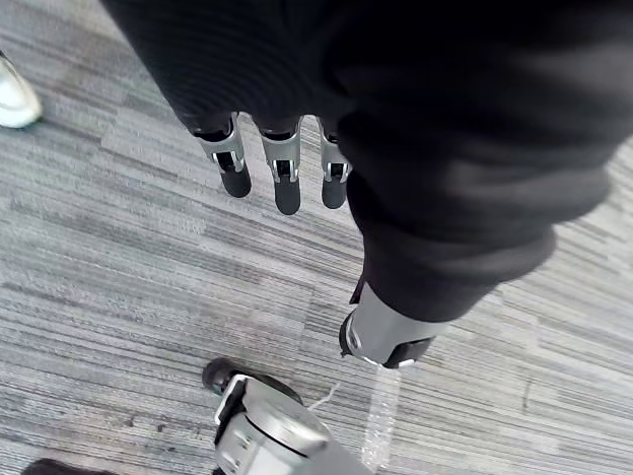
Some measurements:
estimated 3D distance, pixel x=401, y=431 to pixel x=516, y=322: 45.0 cm
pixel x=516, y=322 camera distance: 82.5 cm
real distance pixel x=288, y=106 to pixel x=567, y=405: 113.8 cm
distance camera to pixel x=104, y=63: 64.2 cm
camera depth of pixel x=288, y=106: 8.2 cm
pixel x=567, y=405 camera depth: 81.5 cm
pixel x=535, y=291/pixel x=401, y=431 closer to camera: Pixel x=401, y=431
